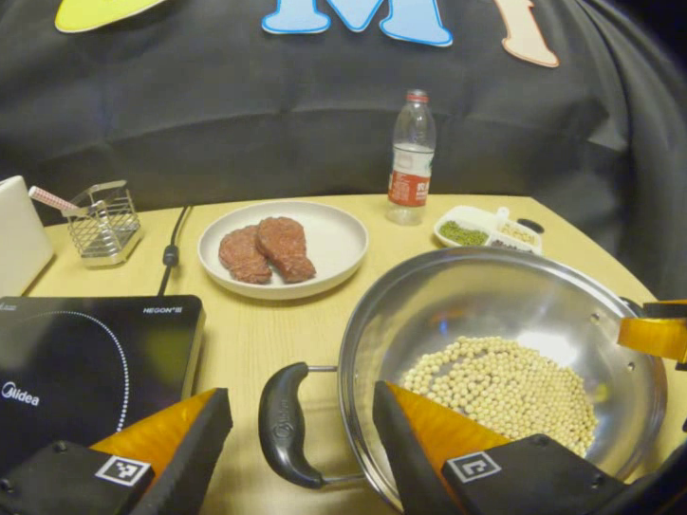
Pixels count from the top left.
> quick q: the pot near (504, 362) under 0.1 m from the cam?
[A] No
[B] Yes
[A] No
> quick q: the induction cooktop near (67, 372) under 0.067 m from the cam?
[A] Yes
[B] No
[B] No
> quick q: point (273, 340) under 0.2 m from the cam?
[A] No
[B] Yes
[A] No
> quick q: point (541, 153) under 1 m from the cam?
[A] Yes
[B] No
[A] Yes
